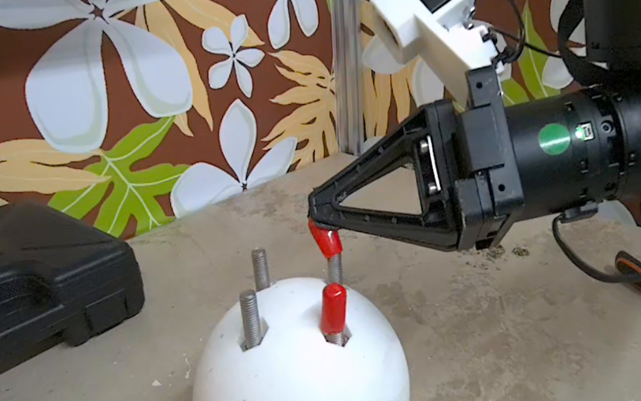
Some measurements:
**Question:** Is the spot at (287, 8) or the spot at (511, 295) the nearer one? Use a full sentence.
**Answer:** In this photo, of the spot at (287, 8) and the spot at (511, 295), the one closer to the camera is the spot at (511, 295).

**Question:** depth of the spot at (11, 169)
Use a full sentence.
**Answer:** The camera is separated from the spot at (11, 169) by 58.0 centimetres.

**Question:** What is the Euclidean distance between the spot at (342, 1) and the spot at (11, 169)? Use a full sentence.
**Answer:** The 3D distance between the spot at (342, 1) and the spot at (11, 169) comes to 51.1 centimetres.

